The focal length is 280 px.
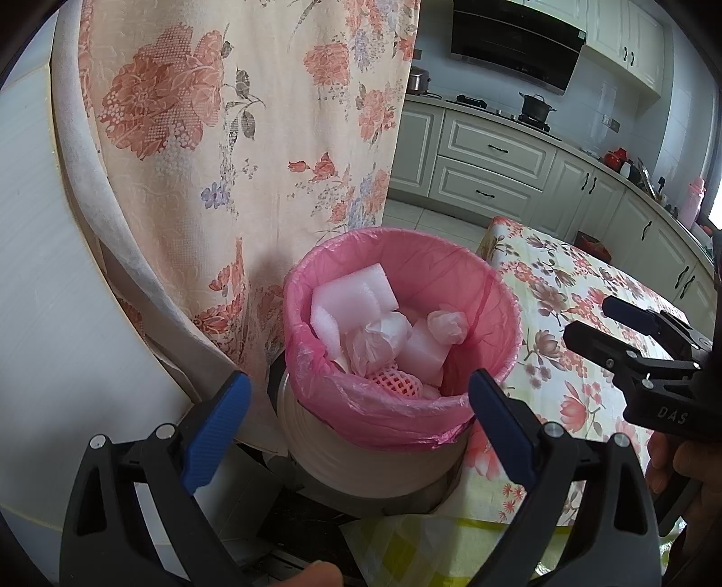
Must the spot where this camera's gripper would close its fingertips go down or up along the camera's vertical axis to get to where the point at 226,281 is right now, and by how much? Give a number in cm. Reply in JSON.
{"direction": "up", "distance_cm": 4.9}

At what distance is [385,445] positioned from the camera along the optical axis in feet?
0.70

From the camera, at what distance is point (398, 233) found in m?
0.34

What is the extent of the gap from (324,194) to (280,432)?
334 millimetres

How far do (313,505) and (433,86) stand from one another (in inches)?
99.21

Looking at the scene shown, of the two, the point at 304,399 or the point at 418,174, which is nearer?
the point at 304,399

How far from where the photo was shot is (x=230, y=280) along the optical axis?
22.1 centimetres

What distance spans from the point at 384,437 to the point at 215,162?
246 mm

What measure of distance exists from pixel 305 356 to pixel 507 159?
176.6 centimetres

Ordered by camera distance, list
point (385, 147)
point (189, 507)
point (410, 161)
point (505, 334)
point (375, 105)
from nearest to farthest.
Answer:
1. point (189, 507)
2. point (505, 334)
3. point (375, 105)
4. point (385, 147)
5. point (410, 161)

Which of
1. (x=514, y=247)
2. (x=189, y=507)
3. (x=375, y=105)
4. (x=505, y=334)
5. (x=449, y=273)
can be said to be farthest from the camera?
(x=514, y=247)

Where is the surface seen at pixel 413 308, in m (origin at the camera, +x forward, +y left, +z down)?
(0.418, -0.082, 0.017)

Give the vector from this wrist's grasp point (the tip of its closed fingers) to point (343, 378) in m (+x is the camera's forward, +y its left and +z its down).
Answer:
(0.049, 0.010, 0.019)

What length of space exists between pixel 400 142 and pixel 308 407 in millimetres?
1809

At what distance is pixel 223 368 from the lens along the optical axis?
0.708 feet

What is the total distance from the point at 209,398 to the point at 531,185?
189.9 cm

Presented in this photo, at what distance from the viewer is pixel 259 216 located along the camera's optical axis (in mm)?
295

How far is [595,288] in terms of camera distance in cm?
42.4

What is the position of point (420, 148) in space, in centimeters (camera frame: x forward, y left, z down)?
(158.1, -39.3, -95.5)

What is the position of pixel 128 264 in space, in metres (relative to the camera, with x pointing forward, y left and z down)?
(0.113, 0.126, -0.018)

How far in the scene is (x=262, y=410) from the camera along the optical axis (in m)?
0.28

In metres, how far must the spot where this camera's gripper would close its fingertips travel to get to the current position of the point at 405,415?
0.07

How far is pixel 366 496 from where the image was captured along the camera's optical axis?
0.986 ft

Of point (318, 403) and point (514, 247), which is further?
point (514, 247)

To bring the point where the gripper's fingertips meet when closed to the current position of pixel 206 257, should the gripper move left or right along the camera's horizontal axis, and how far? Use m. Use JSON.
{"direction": "left", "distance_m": 0.116}

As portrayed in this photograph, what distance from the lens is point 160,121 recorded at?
0.12 meters

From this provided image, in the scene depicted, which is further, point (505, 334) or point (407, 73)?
point (407, 73)
